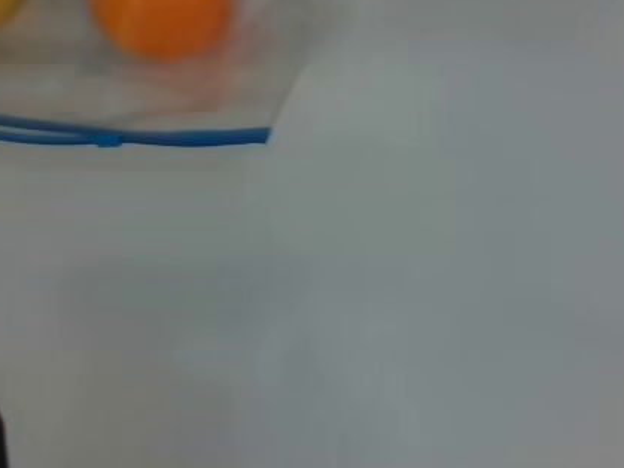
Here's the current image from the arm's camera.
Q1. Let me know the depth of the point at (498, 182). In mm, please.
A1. 442 millimetres.

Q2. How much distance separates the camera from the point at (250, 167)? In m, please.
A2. 0.470 metres.

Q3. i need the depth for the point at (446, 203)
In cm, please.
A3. 44.4 centimetres.

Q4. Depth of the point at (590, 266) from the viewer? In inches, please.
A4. 16.6 inches.

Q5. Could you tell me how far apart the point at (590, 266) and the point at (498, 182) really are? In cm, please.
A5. 5.9 centimetres.

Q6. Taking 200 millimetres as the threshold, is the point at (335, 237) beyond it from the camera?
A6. Yes.

